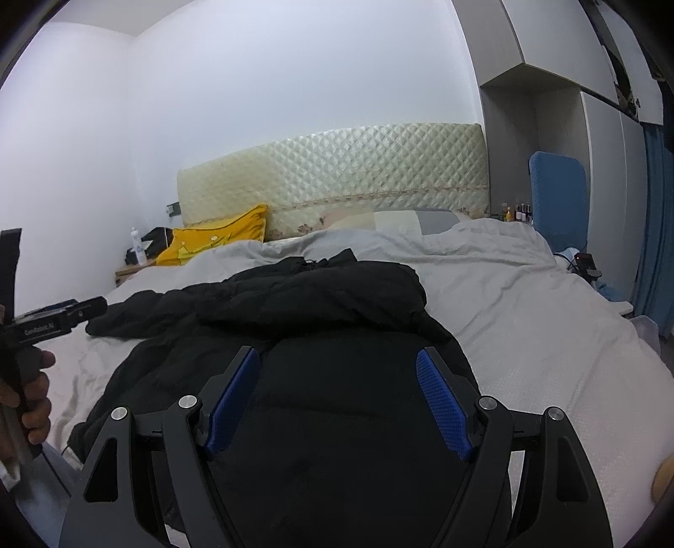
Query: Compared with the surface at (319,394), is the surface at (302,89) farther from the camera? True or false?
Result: true
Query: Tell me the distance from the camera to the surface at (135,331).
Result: The surface at (135,331) sits about 44.7 cm away.
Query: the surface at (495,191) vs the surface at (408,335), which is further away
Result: Looks like the surface at (495,191).
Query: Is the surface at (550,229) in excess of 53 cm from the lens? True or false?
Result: true
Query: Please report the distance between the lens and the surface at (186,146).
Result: That's 114.2 cm.
